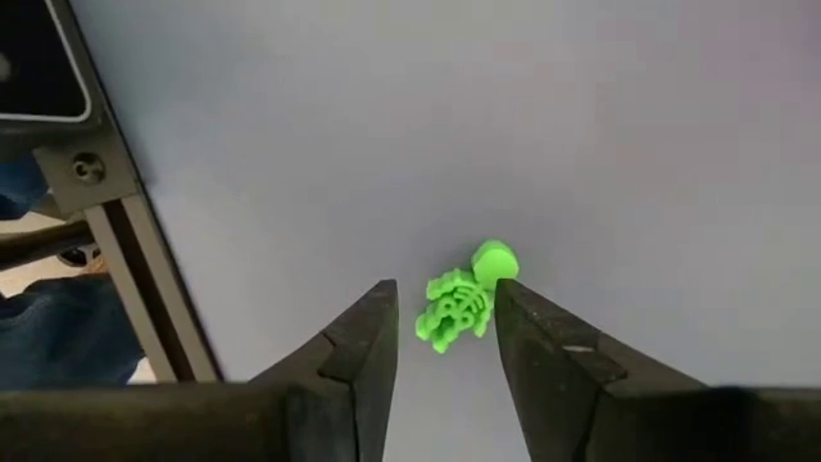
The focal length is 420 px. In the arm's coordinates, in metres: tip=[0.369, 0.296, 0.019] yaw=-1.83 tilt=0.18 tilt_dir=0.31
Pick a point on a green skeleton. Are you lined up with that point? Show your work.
Green skeleton: at (459, 299)
Spot straight below the gripper: (448, 290)
Offset right in the image ~ 0.004 m
Offset up in the image ~ -0.003 m
Image right, in the arm's axes = (cos(yaw), sin(yaw)) = (cos(-1.83), sin(-1.83)) = (-0.256, -0.967)
Image up, in the arm's axes = (-sin(yaw), cos(yaw)) = (0.967, -0.256)
Move = offset right * image right + offset up * image up = 0.004 * (-0.256, -0.967) + (-0.003) * (0.967, -0.256) = (-0.004, -0.003) m
Goal = tip + move = (0.369, 0.296) + (-0.004, -0.003) = (0.365, 0.293) m
Length of the move = sqrt((-0.004)**2 + (-0.003)**2) = 0.005 m
Lined up (within 0.02 m)? 0.005 < 0.02, so yes
